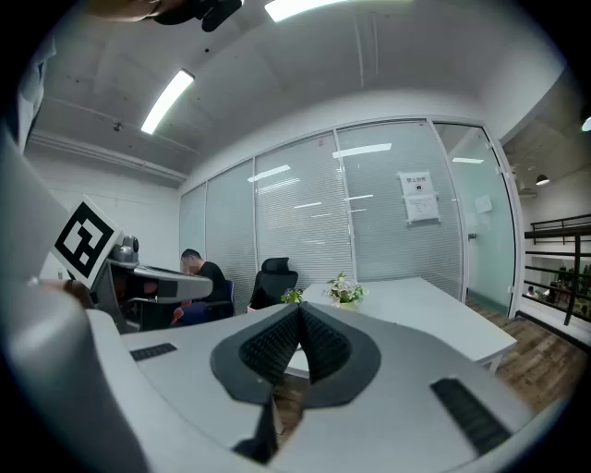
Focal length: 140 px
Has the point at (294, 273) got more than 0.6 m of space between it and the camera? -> yes
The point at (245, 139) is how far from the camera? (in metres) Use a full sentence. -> By my estimate, the point at (245, 139) is 1.84 m from the camera.
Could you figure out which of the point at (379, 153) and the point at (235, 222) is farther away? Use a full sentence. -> Of the point at (379, 153) and the point at (235, 222), the one sitting further away is the point at (235, 222).
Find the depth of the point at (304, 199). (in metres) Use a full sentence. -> From where the picture was taken, the point at (304, 199) is about 1.43 m away.
